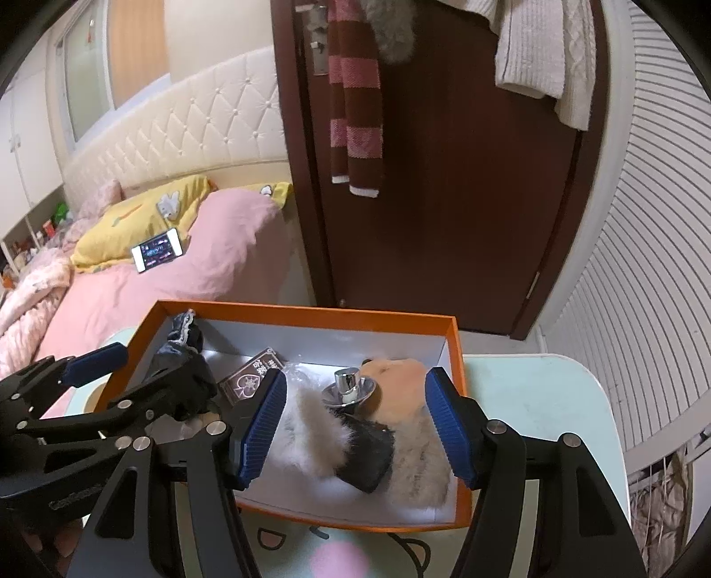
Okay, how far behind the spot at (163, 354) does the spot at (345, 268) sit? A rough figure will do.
About 74 cm.
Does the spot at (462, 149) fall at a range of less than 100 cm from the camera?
Yes.
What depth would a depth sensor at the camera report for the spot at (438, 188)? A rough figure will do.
62 cm or so.
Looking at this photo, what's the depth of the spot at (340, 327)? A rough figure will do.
It's 18 cm away.
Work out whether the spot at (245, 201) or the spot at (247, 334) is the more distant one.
The spot at (245, 201) is farther.
